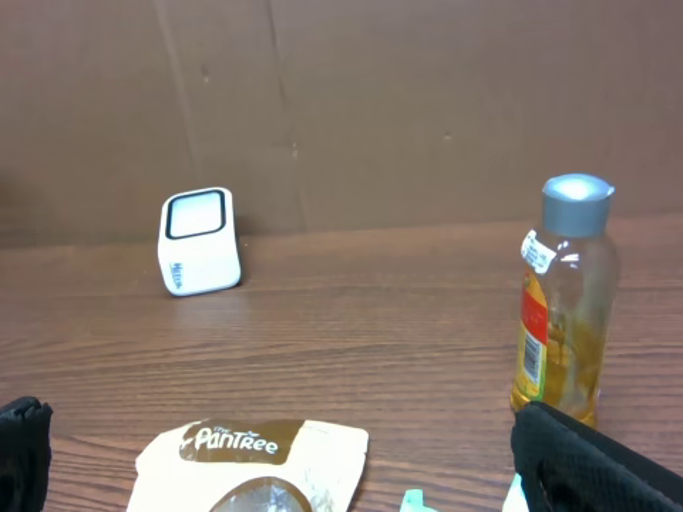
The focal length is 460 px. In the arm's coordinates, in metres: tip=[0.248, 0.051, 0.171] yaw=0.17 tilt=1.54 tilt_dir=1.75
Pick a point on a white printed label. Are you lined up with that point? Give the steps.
White printed label: at (539, 255)
Where the gripper would land, going straight down: below the image
Gap right in the image: about 0.125 m
Gap up in the image: about 0.155 m
Image right, in the arm's axes = (cos(yaw), sin(yaw)) = (cos(0.17), sin(0.17)) = (0.986, 0.169)
Image up, in the arm's axes = (-sin(yaw), cos(yaw)) = (-0.169, 0.986)
Move = gap right * image right + gap up * image up = 0.125 * (0.986, 0.169) + 0.155 * (-0.169, 0.986) = (0.097, 0.174) m
Goal = tip + move = (0.248, 0.051) + (0.097, 0.174) = (0.345, 0.225) m
Length of the move = sqrt(0.097^2 + 0.174^2) = 0.199 m
Lined up (within 0.02 m)? 0.199 >= 0.02, so no
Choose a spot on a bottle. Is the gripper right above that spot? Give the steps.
Bottle: at (568, 246)
Where the gripper would land, going straight down: below the image
Gap right in the image: about 0.136 m
Gap up in the image: about 0.149 m
Image right, in the arm's axes = (cos(yaw), sin(yaw)) = (cos(0.17), sin(0.17)) = (0.986, 0.169)
Image up, in the arm's axes = (-sin(yaw), cos(yaw)) = (-0.169, 0.986)
Move = gap right * image right + gap up * image up = 0.136 * (0.986, 0.169) + 0.149 * (-0.169, 0.986) = (0.109, 0.170) m
Goal = tip + move = (0.248, 0.051) + (0.109, 0.170) = (0.357, 0.221) m
Length of the move = sqrt(0.109^2 + 0.170^2) = 0.202 m
Lined up (within 0.02 m)? 0.202 >= 0.02, so no
